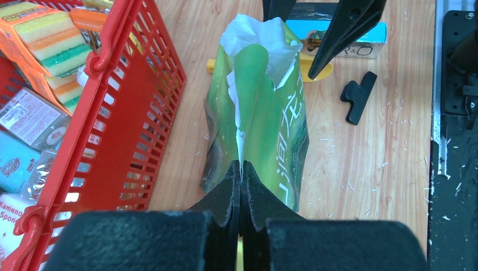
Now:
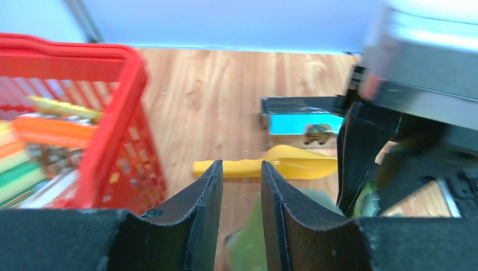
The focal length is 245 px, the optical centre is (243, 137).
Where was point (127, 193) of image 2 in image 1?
[143, 66]
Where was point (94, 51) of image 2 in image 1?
out of view
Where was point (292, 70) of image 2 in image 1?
out of view
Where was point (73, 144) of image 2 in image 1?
hidden
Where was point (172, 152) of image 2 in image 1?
[193, 51]
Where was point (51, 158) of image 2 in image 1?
[98, 42]
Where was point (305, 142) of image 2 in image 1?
[309, 49]
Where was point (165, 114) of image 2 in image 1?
[190, 17]
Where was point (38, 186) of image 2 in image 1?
hidden
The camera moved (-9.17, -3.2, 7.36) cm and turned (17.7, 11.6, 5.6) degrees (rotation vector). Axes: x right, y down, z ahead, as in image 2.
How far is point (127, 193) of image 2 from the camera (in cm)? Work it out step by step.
Match in image 1: (143, 66)
Lens distortion: small
With the camera's turn undone = (143, 66) rotated by (-17.7, -11.6, -5.6) degrees = (80, 154)
Shift in x = 80 − 127 = -47 px
Pixels from centre = 80 − 243 = -163 px
Depth = (focal length × move right − pixels from centre × move ahead) ÷ shift = (245 × (-9.17) − (-163) × 7.36) ÷ (-47) = (-2246.65 − (-1199.68)) ÷ (-47) = -1046.97 ÷ (-47) = 22.3 cm
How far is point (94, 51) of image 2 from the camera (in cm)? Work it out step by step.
Match in image 1: out of view, so can't triangulate
Depth by eye ≈ 20.7 cm
